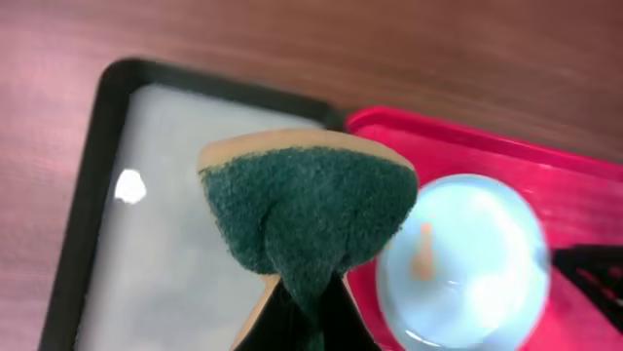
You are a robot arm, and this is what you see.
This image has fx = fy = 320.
[request] Which lies at the greater depth: the green-and-tan sponge at [306, 210] or pixel [85, 68]?
[reply] pixel [85, 68]
[request] From where this photo was taken, how far away is the red tray at [467, 136], in centimeters?
[reply] 31.2 centimeters
[request] Find the distance between the red tray at [467, 136] and the light-blue plate at [467, 264]. Give it in centimeters.
[reply] 12.8 centimeters
[request] The light-blue plate at [467, 264]: less than 10 centimeters from camera? (yes/no)
[reply] no
[request] Pixel [326, 279] closer than pixel [531, 195]? (yes/no)
[reply] yes
[request] Seen from the camera, which is farther off, pixel [392, 30] or pixel [95, 76]?
[reply] pixel [392, 30]
[request] Compute the depth of pixel [207, 267] in camera coordinates. Give it in centimeters.
[reply] 26.6 centimeters
